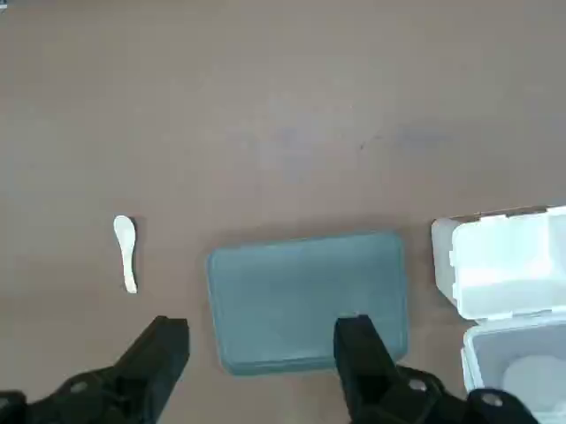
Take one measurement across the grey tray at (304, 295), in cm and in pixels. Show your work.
True size ≈ 35.7 cm
Edges: (211, 314), (407, 294)
Apparent size = sqrt((407 - 211)^2 + (314 - 294)^2) = 197 px
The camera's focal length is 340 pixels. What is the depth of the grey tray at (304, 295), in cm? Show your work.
Distance from the camera = focal length * true size / apparent size = 340 * 35.7 / 197 = 61.6 cm
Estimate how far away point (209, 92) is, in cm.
58.3
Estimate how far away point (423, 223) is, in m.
0.600
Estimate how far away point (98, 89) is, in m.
0.589
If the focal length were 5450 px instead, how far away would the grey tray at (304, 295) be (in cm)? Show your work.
Distance from the camera = focal length * true size / apparent size = 5450 * 35.7 / 197 = 987.6 cm
